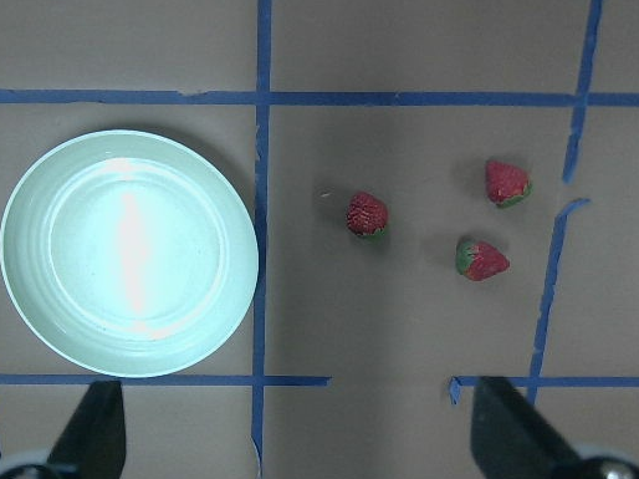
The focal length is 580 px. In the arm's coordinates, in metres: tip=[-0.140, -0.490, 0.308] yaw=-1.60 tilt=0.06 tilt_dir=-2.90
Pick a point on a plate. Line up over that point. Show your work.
Plate: pixel (129, 254)
Where the gripper would land: (271, 199)
Offset right in the image ~ -0.113 m
Offset up in the image ~ -0.042 m
Image right, in the arm's axes = (cos(yaw), sin(yaw)) = (cos(-1.60), sin(-1.60)) = (-0.029, -1.000)
Image up, in the arm's axes = (-sin(yaw), cos(yaw)) = (1.000, -0.029)
Move = offset right * image right + offset up * image up = -0.113 * (-0.029, -1.000) + (-0.042) * (1.000, -0.029) = (-0.039, 0.114) m
New position = tip + move = (-0.140, -0.490) + (-0.039, 0.114) = (-0.179, -0.376) m
Distance to move = sqrt((-0.039)**2 + 0.114**2) = 0.120 m
Lined up before moving (within 0.02 m)? 0.120 >= 0.02, so no
